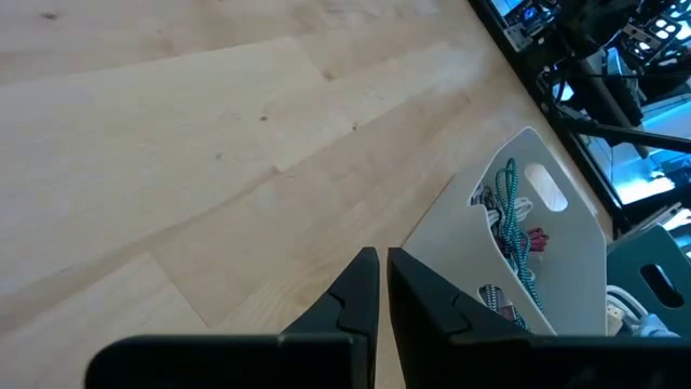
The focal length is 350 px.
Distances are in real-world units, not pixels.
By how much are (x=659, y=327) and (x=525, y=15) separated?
0.630 metres

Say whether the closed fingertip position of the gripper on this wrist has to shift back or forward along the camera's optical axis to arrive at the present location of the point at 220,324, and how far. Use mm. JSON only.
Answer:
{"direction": "forward", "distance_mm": 61}

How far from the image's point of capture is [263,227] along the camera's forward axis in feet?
0.676

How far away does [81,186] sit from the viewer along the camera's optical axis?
15.6 cm

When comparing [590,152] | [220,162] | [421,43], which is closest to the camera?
[220,162]

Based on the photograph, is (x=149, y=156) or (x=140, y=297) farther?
(x=149, y=156)

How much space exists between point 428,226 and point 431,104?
0.587 feet

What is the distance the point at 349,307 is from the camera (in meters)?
0.068

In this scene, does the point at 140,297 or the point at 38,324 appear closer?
the point at 38,324

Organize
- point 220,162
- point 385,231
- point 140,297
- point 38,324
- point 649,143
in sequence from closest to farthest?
point 38,324 → point 140,297 → point 220,162 → point 385,231 → point 649,143

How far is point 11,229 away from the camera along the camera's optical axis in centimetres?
13.6

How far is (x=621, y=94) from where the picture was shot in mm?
705

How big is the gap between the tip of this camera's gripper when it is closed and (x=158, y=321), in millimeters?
111

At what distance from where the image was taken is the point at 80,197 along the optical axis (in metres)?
0.154

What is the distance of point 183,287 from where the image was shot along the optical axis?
0.546 feet

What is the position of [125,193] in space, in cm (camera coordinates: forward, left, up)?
(16.6, 10.7, 0.2)

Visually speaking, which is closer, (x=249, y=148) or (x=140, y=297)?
(x=140, y=297)

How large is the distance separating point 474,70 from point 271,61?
1.275 feet

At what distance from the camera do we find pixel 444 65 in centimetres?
47.7

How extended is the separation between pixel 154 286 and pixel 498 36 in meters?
0.743

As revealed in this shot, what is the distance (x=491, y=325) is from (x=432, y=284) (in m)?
0.019

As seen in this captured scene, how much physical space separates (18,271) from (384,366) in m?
0.190

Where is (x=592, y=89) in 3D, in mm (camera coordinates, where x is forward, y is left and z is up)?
(723, -510, 228)

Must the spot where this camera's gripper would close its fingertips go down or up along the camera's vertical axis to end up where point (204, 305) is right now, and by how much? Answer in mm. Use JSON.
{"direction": "down", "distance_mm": 33}

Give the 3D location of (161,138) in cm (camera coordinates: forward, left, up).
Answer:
(18.8, 10.1, 3.2)

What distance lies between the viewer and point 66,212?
0.149 metres

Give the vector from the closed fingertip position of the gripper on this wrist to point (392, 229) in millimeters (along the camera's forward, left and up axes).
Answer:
(167, -25, -6)
